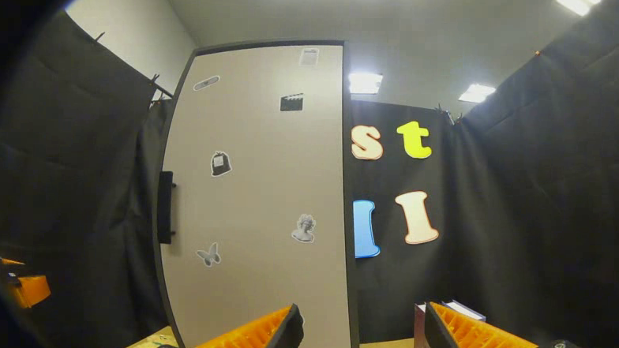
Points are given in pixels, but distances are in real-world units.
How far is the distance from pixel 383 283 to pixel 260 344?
1197 mm

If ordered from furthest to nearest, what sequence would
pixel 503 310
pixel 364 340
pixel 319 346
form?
pixel 364 340 → pixel 503 310 → pixel 319 346

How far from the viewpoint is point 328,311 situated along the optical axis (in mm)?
387

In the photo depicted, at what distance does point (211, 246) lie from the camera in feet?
1.421

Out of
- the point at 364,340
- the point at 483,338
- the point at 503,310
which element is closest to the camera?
the point at 483,338

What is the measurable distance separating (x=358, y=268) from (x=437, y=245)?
41.7 cm

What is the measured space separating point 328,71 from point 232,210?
14.60 inches

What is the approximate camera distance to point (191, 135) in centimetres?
49.4

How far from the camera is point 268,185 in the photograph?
0.451 meters

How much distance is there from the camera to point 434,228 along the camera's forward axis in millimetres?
1096

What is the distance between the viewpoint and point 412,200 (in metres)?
1.214

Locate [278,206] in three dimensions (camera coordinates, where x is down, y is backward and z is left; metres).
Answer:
(0.063, -0.440, 0.056)

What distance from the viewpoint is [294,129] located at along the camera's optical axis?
1.552 ft

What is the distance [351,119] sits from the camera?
46.7 cm

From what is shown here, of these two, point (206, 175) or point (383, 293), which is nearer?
point (206, 175)

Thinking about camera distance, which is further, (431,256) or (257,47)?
(431,256)

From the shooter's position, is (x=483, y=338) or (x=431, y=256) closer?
(x=483, y=338)

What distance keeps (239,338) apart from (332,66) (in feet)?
1.795

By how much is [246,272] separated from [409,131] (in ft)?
4.266

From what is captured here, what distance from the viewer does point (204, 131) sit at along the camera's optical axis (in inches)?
19.39

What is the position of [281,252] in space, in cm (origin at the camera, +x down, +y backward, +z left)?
(15.2, -42.0, 5.3)

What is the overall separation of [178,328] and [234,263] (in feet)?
0.816

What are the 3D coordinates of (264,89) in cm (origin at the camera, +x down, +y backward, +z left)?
(-20.2, -50.4, 10.1)
